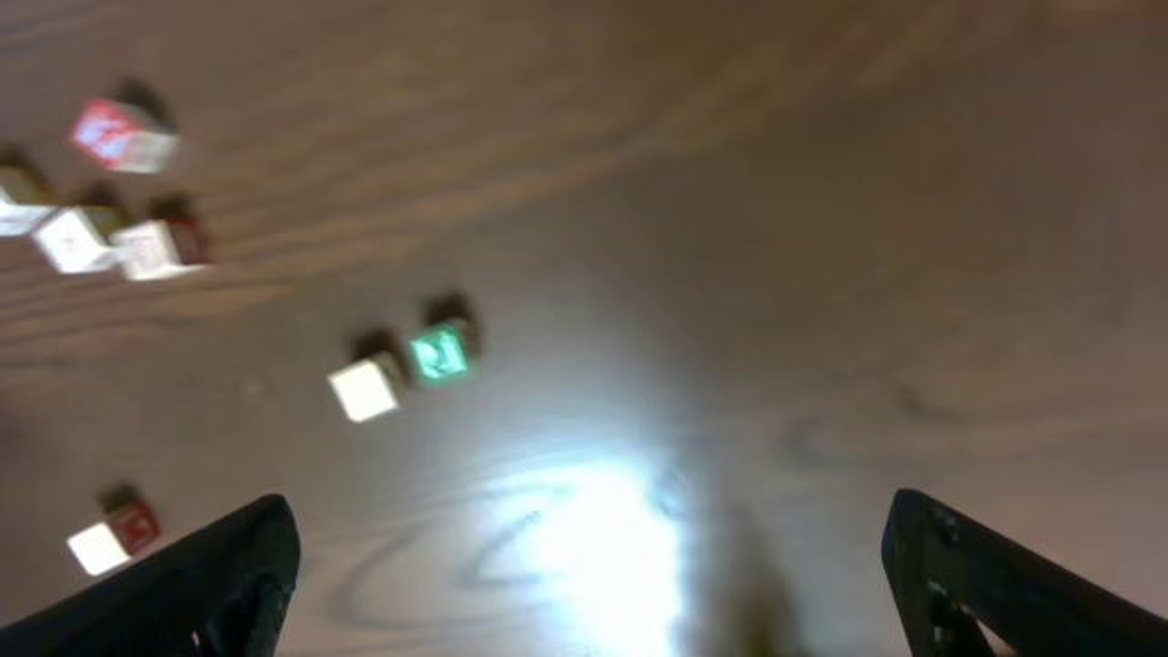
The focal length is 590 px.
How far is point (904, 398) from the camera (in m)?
0.37
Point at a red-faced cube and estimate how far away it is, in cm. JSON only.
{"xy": [121, 135], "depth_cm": 33.4}
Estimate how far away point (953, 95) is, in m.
0.33
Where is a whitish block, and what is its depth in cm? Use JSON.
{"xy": [365, 387], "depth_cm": 35.3}
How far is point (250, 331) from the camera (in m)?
0.38
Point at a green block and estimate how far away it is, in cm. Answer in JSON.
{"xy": [442, 353], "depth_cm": 34.8}
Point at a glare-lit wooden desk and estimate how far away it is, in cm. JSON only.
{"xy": [823, 218], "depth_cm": 35.0}
